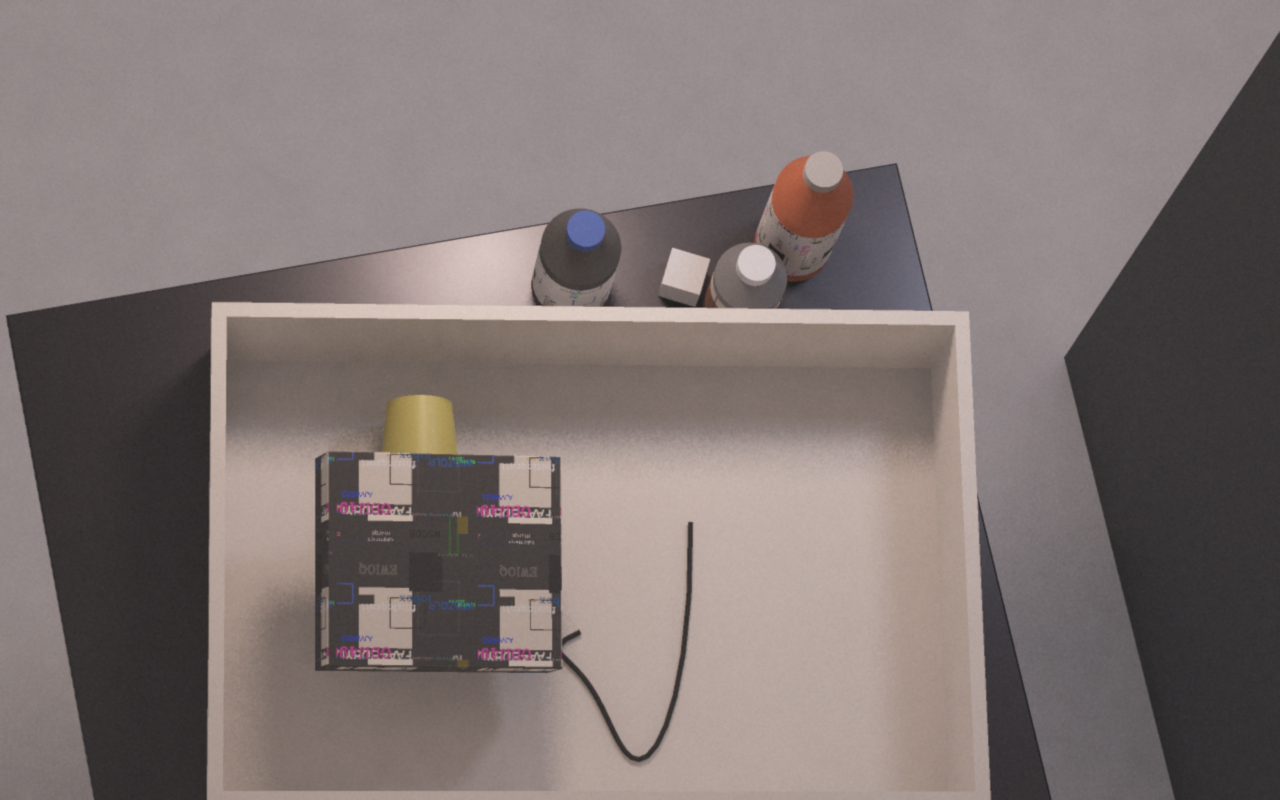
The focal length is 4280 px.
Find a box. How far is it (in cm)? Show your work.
Location: (438, 563)
Edge pixels: (315, 562), (561, 562)
Apparent span = 561 - 315 = 246 px
Real span ≈ 19.2 cm
Distance = focal length · real span / apparent span = 4280 · 19.2 / 246 = 334.0 cm
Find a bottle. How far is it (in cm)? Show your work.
Location: (806, 213)
Edge pixels: (769, 199), (840, 230)
Apparent span = √((840 - 769)² + (230 - 199)²) = 77 px
Real span ≈ 6.2 cm
Distance = focal length · real span / apparent span = 4280 · 6.2 / 77 = 344.6 cm
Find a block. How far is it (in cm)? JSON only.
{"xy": [683, 277], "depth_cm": 348.7}
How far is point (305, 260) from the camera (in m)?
4.29
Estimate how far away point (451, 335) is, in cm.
340.5
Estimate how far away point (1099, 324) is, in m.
4.18
